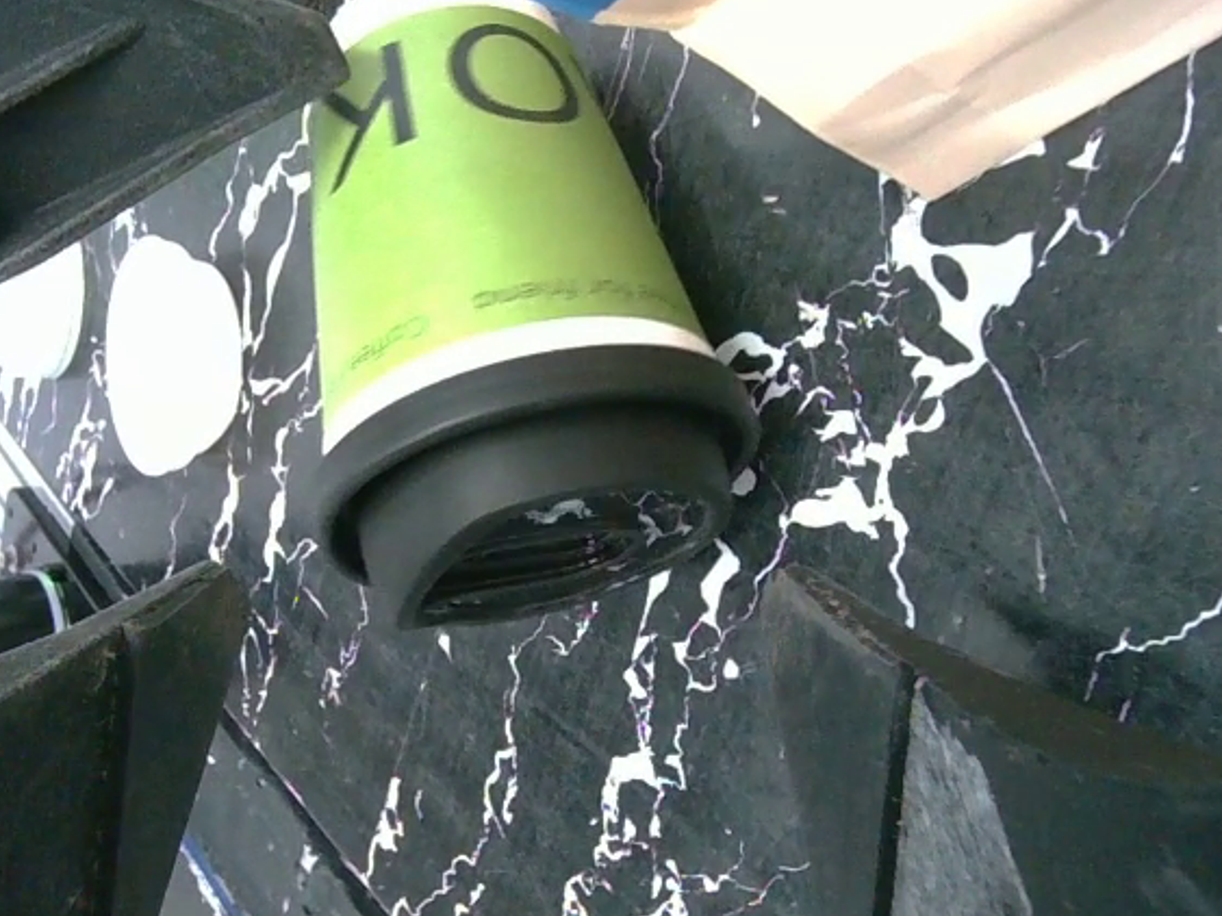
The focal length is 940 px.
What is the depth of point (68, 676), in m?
0.097
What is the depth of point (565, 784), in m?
0.248
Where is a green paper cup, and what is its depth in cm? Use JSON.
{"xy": [539, 409], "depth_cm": 15.0}
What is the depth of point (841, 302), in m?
0.190
